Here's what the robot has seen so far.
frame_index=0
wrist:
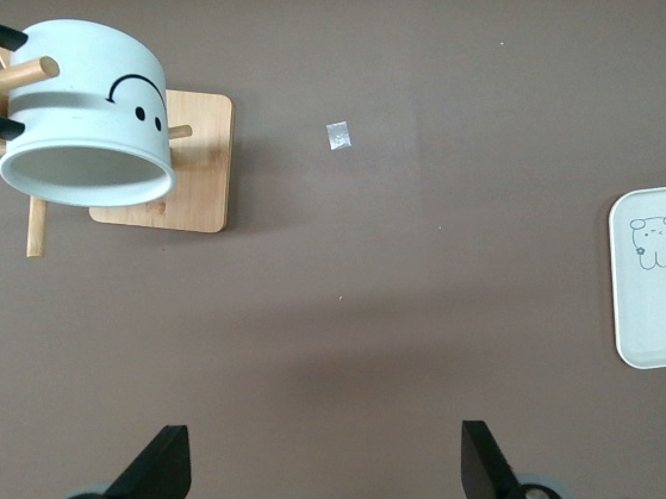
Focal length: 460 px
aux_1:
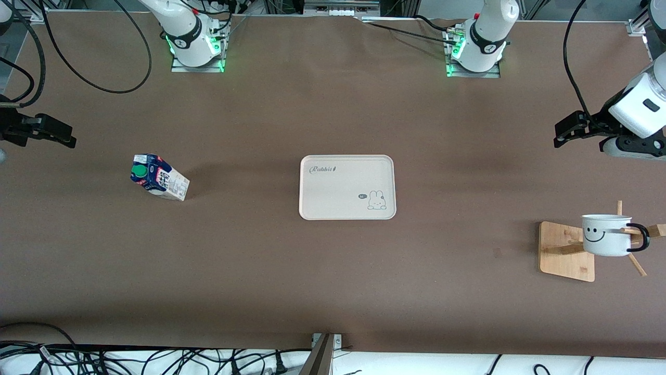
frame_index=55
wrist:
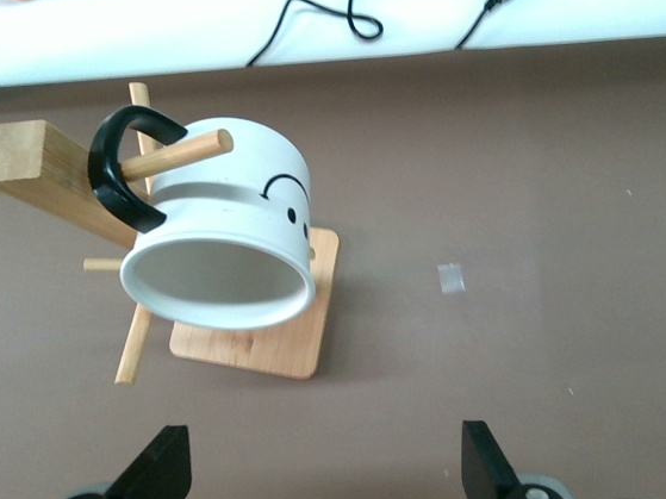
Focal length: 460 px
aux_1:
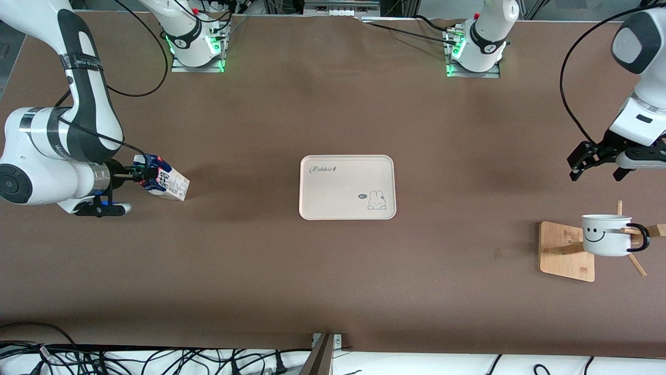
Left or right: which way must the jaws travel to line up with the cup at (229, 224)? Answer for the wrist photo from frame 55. left
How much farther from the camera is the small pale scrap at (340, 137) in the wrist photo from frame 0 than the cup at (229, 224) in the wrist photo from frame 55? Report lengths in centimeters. 33.6 centimeters
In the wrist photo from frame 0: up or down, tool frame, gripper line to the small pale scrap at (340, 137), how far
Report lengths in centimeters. 17.1 centimeters up
